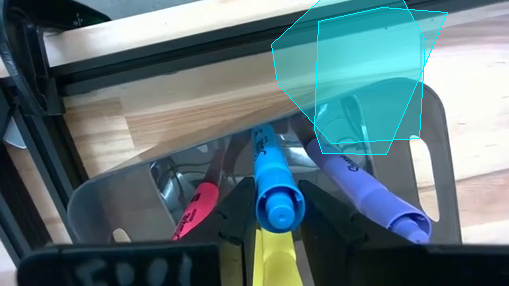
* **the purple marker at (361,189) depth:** 0.118 metres
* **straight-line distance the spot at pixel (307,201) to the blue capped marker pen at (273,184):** 0.013 metres
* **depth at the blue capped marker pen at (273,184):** 0.092 metres
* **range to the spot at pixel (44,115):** 0.182 metres
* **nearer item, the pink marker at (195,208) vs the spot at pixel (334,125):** the pink marker at (195,208)
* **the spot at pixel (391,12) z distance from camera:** 0.167 metres
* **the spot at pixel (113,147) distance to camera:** 0.208 metres
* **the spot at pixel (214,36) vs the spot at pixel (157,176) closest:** the spot at pixel (214,36)
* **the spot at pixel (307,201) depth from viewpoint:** 0.091 metres
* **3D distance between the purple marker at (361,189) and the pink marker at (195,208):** 0.111 metres
